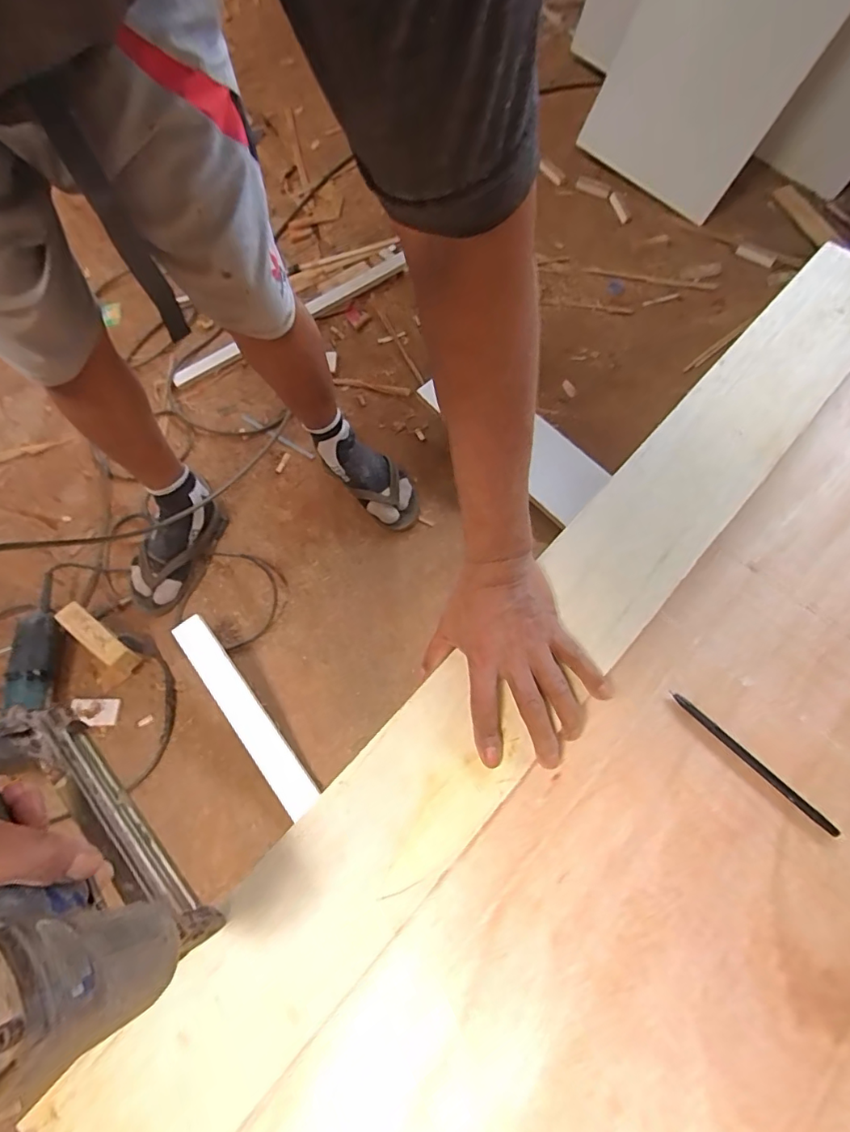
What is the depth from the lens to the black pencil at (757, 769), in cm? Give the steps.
Edge pixels: (672, 693), (840, 836)
True size across the view ≈ 16.2 cm
Size in the image = sqrt((840 - 672)^2 + (836 - 693)^2) = 221 px
Focal length ≈ 500 px
Distance = focal length * true size / size in the image = 500 * 16.2 / 221 = 36.7 cm
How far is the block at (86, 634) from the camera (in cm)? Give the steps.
Edge pixels: (62, 607), (119, 660)
True size across the view ≈ 12.5 cm
Size in the image = sqrt((119 - 62)^2 + (660 - 607)^2) = 78 px
Distance = focal length * true size / size in the image = 500 * 12.5 / 78 = 80.1 cm
